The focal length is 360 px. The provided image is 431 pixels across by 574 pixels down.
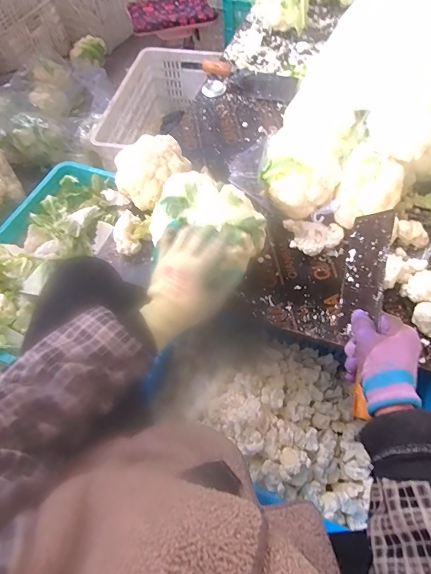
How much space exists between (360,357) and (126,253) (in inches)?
17.64

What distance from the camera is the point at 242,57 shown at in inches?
41.30

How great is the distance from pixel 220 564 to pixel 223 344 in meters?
0.653

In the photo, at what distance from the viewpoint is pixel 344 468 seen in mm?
724

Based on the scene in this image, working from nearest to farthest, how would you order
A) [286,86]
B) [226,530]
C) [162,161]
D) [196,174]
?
[226,530], [196,174], [162,161], [286,86]

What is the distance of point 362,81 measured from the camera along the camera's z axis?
1.953 ft

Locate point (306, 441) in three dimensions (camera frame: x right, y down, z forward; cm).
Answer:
(17.1, 29.2, 67.6)

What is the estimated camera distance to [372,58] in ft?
1.896

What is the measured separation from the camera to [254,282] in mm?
648

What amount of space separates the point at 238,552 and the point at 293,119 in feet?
2.313

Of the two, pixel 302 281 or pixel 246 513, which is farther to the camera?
pixel 302 281

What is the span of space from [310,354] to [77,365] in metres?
0.563

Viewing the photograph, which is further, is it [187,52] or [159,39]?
[159,39]

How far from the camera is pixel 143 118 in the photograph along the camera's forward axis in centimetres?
137.1

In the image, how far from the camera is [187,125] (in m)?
0.898

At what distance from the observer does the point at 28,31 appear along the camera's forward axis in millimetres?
1509

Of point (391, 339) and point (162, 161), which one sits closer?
point (391, 339)

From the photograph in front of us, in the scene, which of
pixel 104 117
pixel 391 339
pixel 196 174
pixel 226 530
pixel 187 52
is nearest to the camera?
pixel 226 530

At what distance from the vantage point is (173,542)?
21.1cm

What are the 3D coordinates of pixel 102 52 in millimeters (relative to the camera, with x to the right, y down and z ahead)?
(-521, -1085, 1664)

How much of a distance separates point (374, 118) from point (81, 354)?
59.2 centimetres

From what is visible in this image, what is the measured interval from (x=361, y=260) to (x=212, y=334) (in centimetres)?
46.0

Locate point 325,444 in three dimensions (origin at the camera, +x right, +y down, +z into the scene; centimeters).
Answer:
(21.3, 30.6, 69.7)
